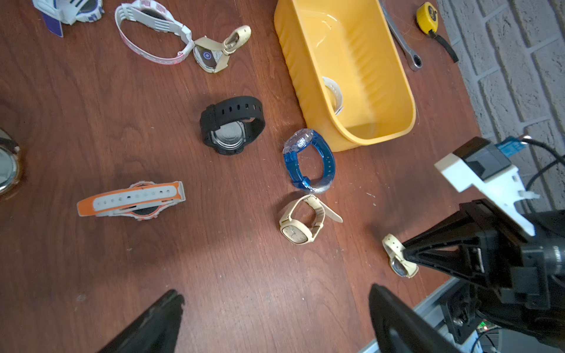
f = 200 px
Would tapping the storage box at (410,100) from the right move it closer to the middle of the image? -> yes
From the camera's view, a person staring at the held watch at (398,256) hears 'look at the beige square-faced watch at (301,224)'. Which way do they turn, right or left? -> left
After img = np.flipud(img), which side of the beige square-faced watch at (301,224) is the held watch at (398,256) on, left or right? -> right
